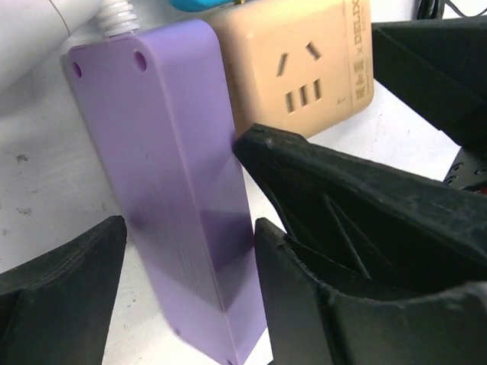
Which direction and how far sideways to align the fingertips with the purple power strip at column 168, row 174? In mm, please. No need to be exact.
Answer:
Left by 6 mm.
